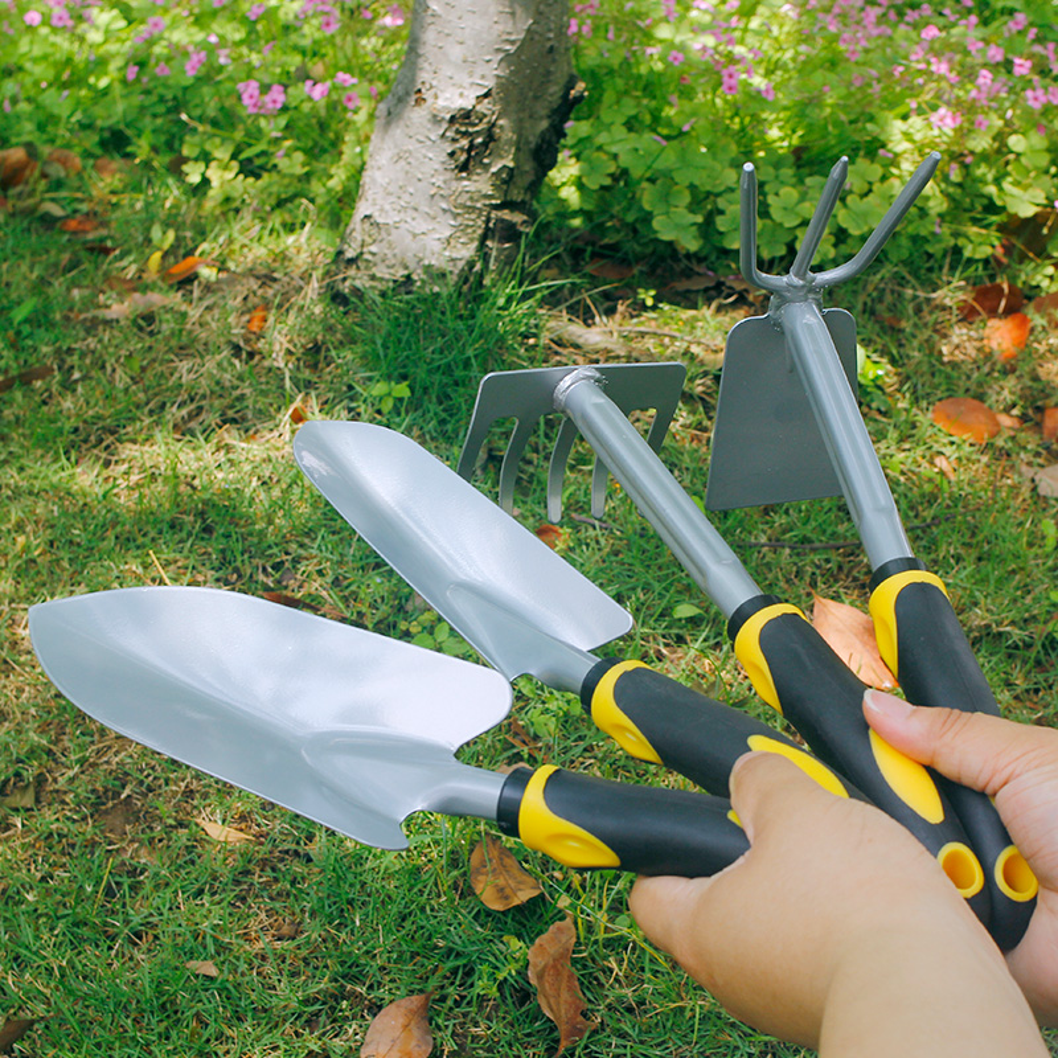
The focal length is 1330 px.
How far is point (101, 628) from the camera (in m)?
0.48
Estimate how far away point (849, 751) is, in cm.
40.6
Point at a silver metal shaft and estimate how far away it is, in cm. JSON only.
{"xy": [845, 434], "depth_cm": 46.5}
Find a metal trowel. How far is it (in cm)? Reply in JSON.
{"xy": [347, 725], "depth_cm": 47.3}
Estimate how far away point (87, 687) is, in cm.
46.5
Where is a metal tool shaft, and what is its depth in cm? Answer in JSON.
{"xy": [656, 492], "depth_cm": 47.9}
